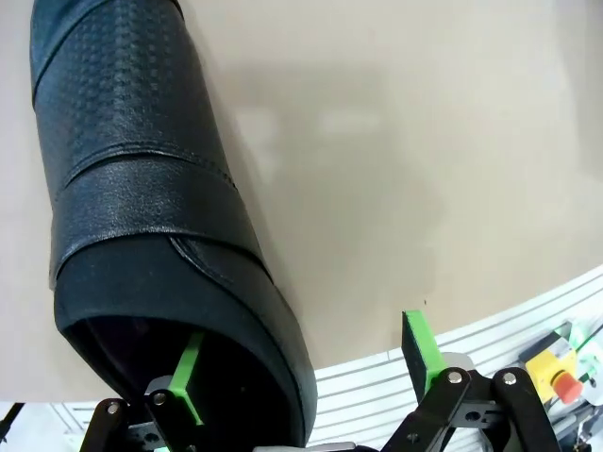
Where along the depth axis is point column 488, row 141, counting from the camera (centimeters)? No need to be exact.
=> 17 cm or so.
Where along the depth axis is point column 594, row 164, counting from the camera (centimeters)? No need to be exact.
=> 18 cm or so.
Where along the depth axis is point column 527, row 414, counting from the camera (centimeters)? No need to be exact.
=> 7 cm or so.
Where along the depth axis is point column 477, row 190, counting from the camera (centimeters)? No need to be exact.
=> 18 cm or so.
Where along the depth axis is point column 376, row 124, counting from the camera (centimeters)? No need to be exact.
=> 16 cm or so.
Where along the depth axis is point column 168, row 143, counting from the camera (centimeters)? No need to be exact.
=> 10 cm or so.
